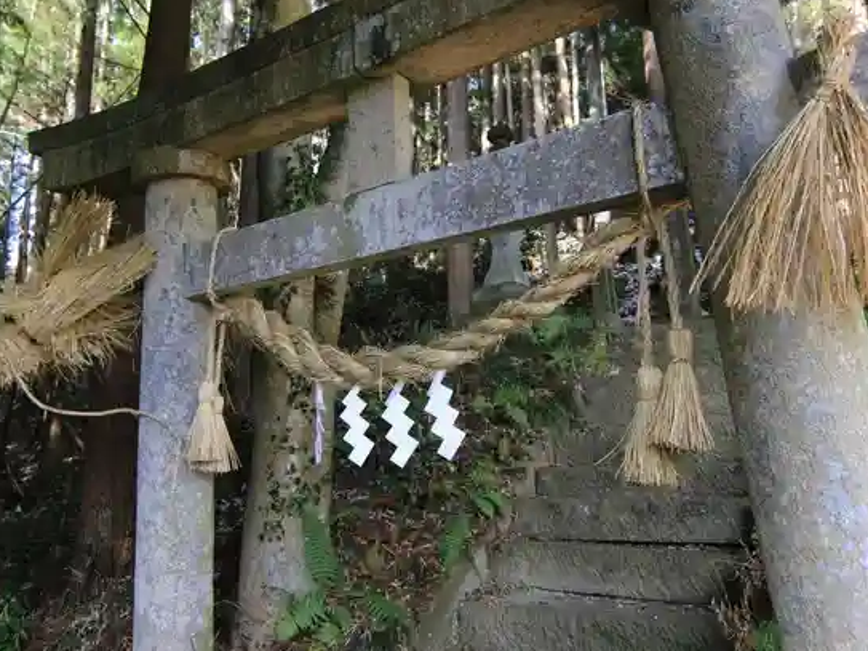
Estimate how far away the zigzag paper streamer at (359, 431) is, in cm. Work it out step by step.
Edges: (349, 390), (363, 464)
Actual size ≈ 19.8 cm
Size in the image = sqrt((363 - 349)^2 + (464 - 390)^2) = 75 px
Focal length ≈ 730 px
Depth = focal length * actual size / size in the image = 730 * 19.8 / 75 = 192.7 cm
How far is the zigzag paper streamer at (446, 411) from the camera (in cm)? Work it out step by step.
Edges: (432, 377), (455, 454)
Actual size ≈ 19.6 cm
Size in the image = sqrt((455 - 432)^2 + (454 - 377)^2) = 80 px
Depth = focal length * actual size / size in the image = 730 * 19.6 / 80 = 178.9 cm
